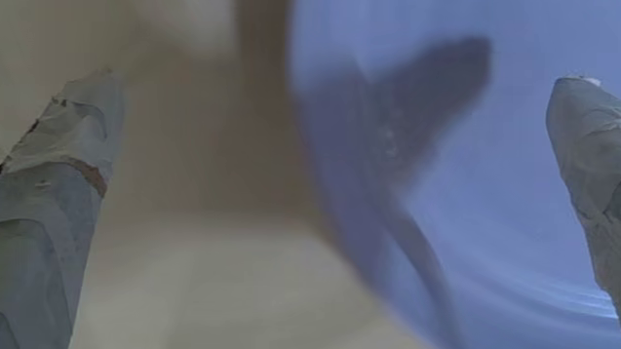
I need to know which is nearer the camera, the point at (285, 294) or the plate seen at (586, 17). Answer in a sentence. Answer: For the point at (285, 294) versus the plate seen at (586, 17), closer to the camera is the plate seen at (586, 17).
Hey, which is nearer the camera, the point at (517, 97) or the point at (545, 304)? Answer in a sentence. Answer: Of the point at (517, 97) and the point at (545, 304), the shallower in depth is the point at (517, 97).
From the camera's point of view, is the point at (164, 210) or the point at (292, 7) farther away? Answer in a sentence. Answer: Of the point at (292, 7) and the point at (164, 210), the more distant from the viewpoint is the point at (164, 210).
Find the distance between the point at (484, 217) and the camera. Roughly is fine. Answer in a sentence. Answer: The point at (484, 217) lies at roughly 16 centimeters from the camera.
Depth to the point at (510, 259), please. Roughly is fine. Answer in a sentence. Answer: The point at (510, 259) sits 17 centimeters from the camera.
